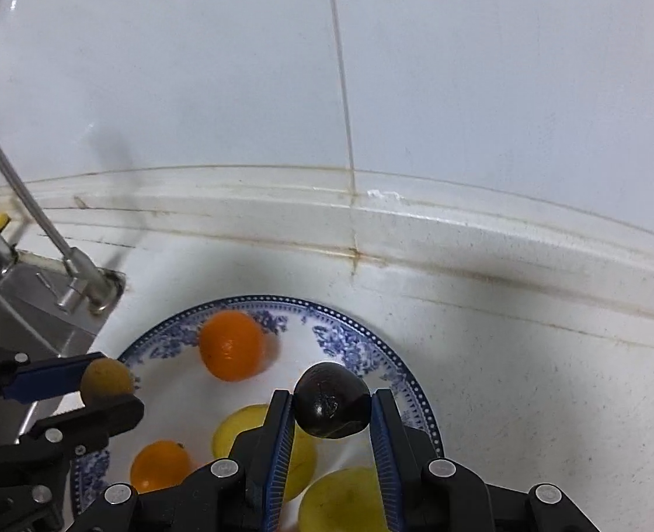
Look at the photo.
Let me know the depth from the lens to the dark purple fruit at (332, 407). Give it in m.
0.102 m
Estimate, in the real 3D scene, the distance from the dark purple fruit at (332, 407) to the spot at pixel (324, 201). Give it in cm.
16.0 cm
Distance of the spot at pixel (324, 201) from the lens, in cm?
23.7 cm
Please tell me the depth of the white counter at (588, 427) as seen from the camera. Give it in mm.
152 mm
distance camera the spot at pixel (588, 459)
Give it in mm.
139 mm
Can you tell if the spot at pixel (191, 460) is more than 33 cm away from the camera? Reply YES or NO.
NO
